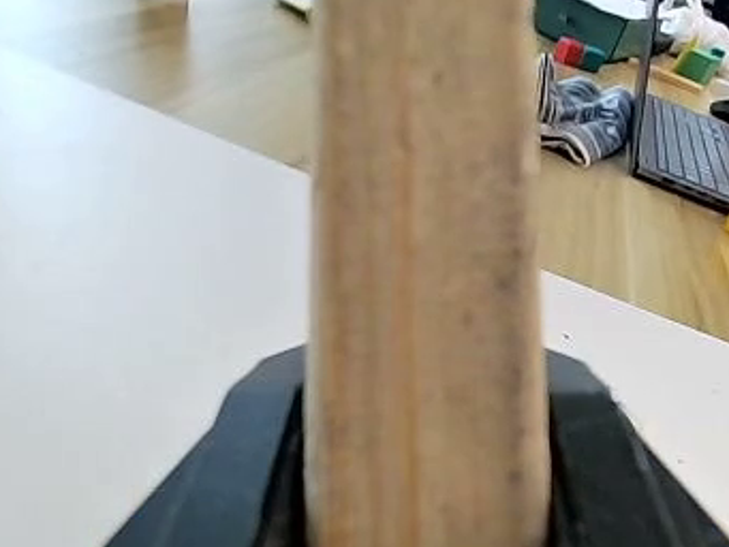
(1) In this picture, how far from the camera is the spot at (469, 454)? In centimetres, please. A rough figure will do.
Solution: approximately 6 centimetres
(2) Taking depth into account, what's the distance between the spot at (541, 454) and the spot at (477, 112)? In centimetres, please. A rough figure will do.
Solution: approximately 3 centimetres
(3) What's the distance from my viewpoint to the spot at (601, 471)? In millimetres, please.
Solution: approximately 62 millimetres
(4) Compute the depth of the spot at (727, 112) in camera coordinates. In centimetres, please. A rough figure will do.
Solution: approximately 88 centimetres
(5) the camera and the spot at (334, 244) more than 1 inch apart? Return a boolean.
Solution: true
